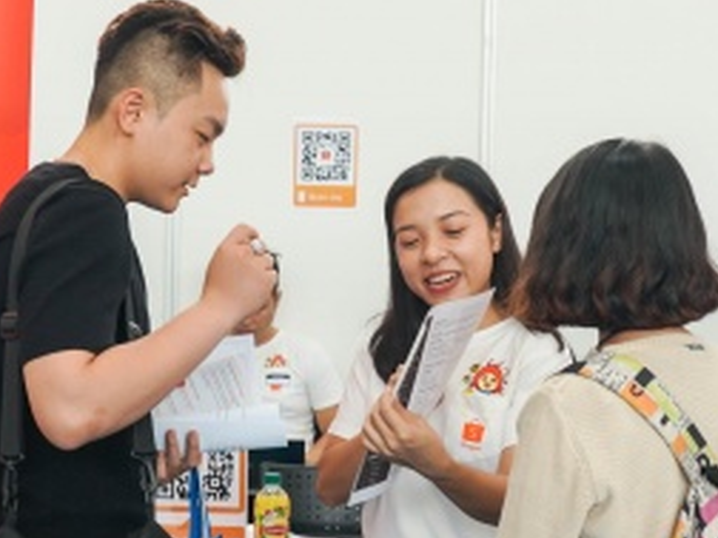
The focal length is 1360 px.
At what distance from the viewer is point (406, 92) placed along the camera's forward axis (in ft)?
14.3

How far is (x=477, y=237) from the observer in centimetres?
235

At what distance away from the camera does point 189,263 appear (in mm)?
4426

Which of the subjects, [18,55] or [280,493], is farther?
[280,493]

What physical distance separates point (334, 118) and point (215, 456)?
1.75 meters

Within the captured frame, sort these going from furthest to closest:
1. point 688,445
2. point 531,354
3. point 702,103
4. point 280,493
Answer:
point 702,103
point 280,493
point 531,354
point 688,445

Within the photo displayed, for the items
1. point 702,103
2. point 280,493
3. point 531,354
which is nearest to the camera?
point 531,354

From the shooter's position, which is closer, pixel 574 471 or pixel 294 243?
pixel 574 471

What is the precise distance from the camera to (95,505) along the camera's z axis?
148cm

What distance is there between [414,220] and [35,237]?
101cm

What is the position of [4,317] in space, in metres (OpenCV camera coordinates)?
(-0.37, 0.05, 1.44)

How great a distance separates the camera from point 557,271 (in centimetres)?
162

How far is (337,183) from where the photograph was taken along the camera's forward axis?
4.40 m

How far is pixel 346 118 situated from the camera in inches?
172

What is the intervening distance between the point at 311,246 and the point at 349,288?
0.60 ft

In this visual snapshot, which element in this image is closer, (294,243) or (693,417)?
(693,417)

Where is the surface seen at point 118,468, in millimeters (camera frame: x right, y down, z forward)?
(-267, 221, 1506)

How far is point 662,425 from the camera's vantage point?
1481 mm

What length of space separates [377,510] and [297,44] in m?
2.43

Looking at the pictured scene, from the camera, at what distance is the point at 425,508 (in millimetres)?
2139

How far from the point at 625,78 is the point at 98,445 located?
3.12 metres

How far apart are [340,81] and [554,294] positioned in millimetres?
2820

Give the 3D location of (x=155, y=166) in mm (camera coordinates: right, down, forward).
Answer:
(-242, -122, 1638)
